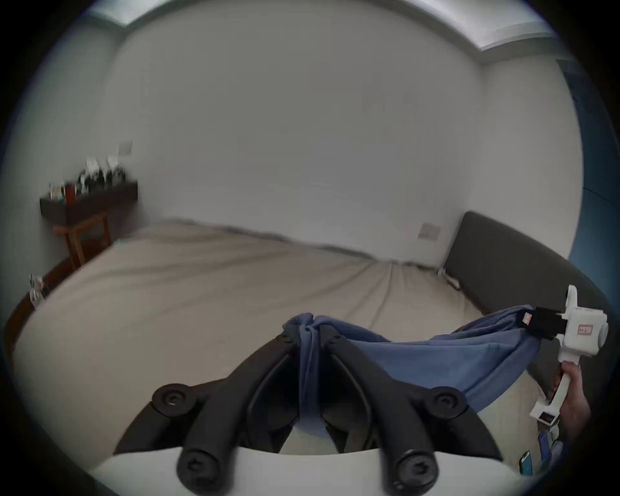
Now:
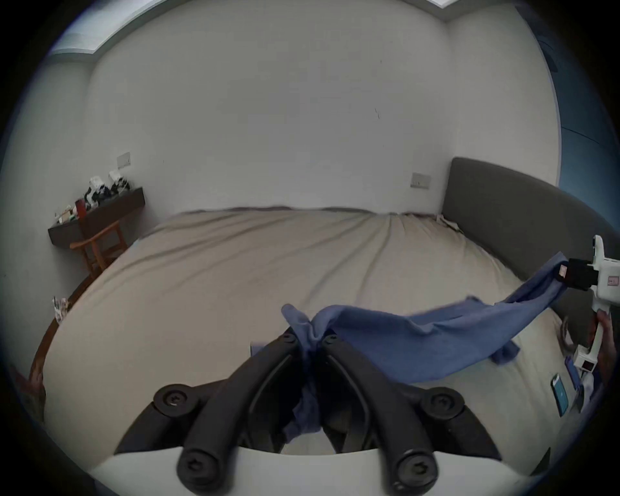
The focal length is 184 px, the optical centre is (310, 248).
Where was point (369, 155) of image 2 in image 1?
[382, 197]
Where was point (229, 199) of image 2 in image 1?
[223, 217]
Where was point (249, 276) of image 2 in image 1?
[224, 330]
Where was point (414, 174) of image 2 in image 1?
[424, 225]
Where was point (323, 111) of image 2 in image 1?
[342, 140]
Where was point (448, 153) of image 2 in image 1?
[461, 207]
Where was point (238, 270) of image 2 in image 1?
[212, 318]
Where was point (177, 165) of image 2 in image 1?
[175, 167]
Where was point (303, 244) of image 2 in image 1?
[292, 295]
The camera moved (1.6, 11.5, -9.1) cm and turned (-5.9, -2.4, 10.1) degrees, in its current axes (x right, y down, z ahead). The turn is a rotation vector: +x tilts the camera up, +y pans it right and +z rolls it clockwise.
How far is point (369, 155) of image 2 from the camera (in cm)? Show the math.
In image 1: (382, 197)
Lens distortion: too large to triangulate
Estimated depth ~ 99.9 cm
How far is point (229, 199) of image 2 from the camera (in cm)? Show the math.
In image 1: (223, 217)
Lens distortion: too large to triangulate
Estimated depth ~ 107.1 cm
